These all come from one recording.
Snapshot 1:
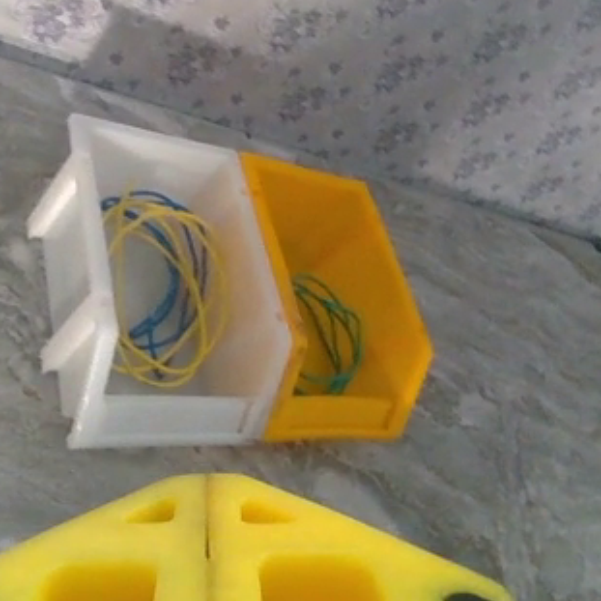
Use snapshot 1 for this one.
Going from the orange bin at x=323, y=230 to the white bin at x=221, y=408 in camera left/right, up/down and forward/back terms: 84 millimeters left, 100 millimeters down and 152 millimeters back.
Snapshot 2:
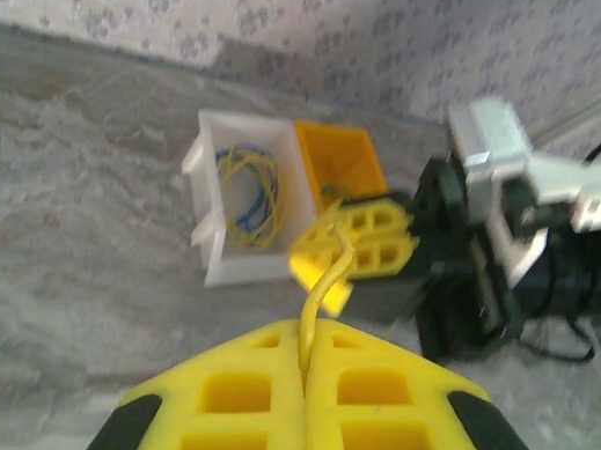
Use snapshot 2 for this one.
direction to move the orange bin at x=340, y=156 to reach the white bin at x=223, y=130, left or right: left
